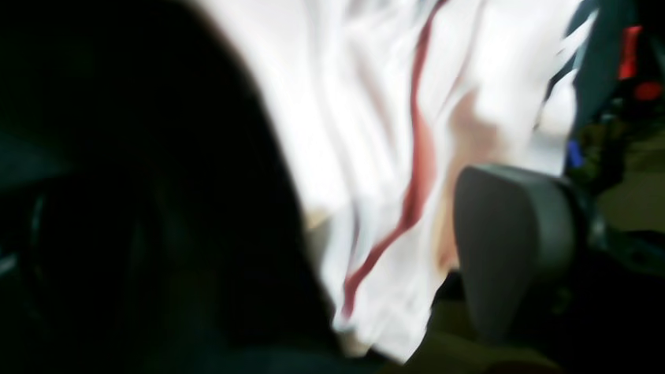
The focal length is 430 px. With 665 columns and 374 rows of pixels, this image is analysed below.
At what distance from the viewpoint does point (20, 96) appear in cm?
8.3

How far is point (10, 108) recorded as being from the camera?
0.082 m

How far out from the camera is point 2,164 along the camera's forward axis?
8.2 centimetres

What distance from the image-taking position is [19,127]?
8.3cm

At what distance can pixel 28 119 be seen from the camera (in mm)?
84
